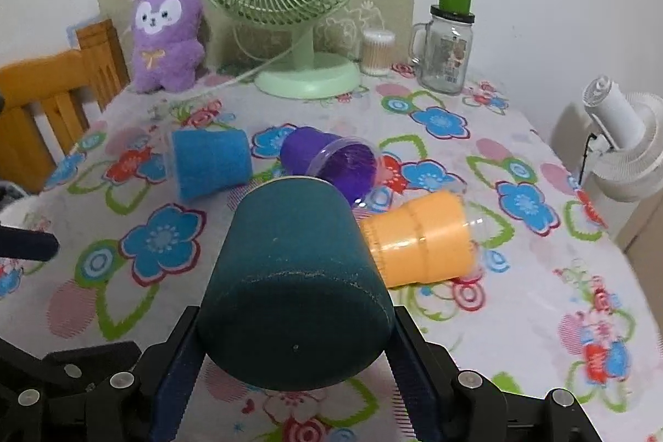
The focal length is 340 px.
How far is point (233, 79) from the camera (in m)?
0.540
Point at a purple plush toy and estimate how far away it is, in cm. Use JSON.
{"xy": [168, 52], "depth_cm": 47.3}
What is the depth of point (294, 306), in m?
0.091
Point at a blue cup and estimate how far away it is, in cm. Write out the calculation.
Location: (211, 161)
Edges: (207, 130), (216, 191)
Apparent span = √((216 - 207)² + (191 - 130)²) = 62 px
Real span ≈ 5.8 cm
Distance = focal length × real span / apparent span = 340 × 5.8 / 62 = 31.8 cm
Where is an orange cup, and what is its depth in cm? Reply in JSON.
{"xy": [422, 243], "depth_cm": 21.1}
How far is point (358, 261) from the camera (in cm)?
9.9
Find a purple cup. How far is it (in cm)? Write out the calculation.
Location: (352, 169)
Edges: (287, 138), (375, 180)
Apparent span = √((375 - 287)² + (180 - 138)²) = 98 px
Real span ≈ 9.0 cm
Distance = focal length × real span / apparent span = 340 × 9.0 / 98 = 31.2 cm
